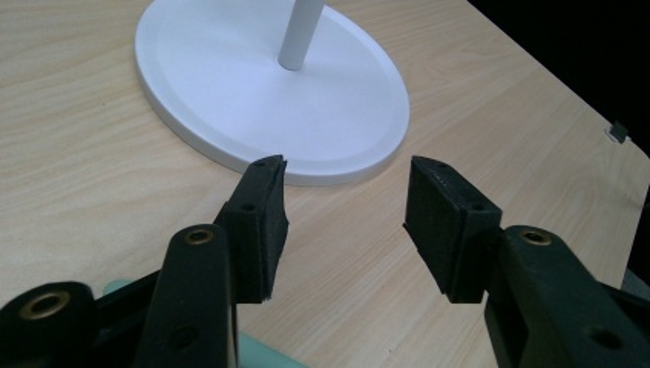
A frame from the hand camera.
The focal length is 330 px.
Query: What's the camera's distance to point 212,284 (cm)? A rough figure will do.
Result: approx. 6 cm
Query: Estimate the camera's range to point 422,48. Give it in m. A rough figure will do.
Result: approx. 0.37 m
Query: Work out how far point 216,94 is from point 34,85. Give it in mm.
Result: approx. 97 mm
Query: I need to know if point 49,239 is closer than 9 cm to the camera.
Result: no
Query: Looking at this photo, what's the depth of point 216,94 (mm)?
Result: approx. 213 mm
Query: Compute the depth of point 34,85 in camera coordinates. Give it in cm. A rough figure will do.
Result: approx. 18 cm
